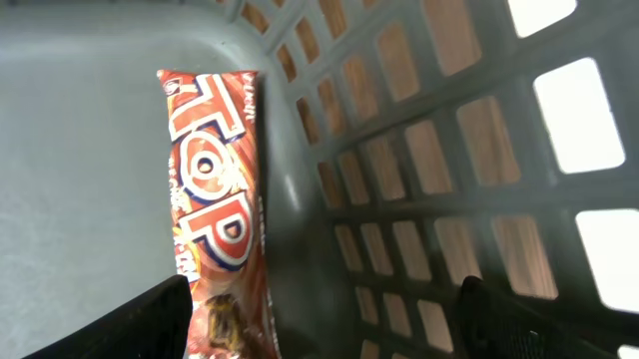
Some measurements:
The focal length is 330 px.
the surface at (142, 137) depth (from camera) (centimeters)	15.8
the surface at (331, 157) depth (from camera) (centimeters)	15.7
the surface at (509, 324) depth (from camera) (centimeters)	7.0
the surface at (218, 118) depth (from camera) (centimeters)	15.2
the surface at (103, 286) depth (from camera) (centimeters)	14.4
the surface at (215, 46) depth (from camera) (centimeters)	17.6
